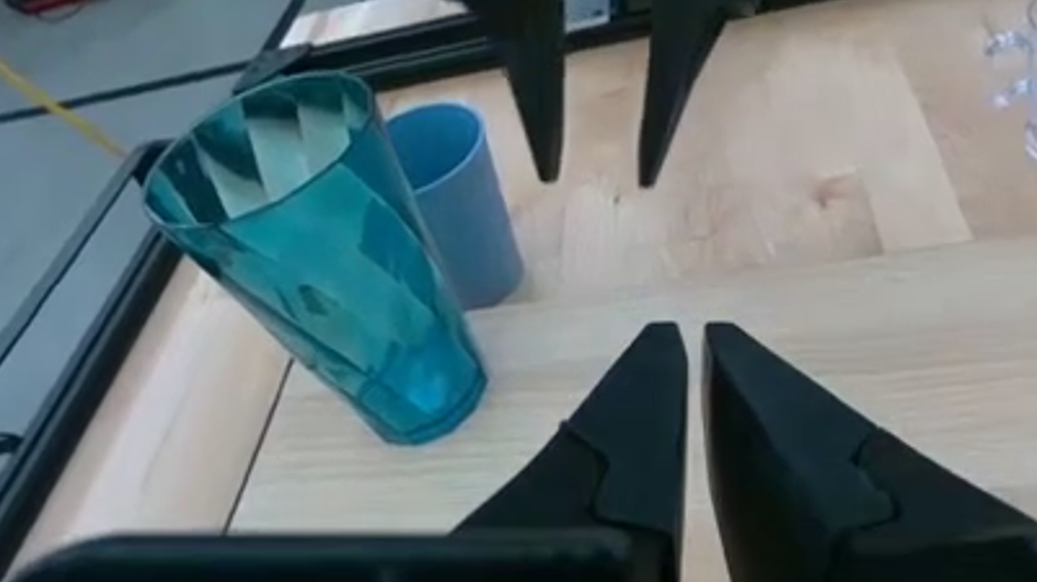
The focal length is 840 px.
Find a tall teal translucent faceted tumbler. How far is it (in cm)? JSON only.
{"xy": [296, 236], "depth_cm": 28.8}
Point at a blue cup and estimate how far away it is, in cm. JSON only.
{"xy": [440, 143], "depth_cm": 48.3}
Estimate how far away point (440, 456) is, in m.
0.379
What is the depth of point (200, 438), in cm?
48.4
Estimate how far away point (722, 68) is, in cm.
62.3
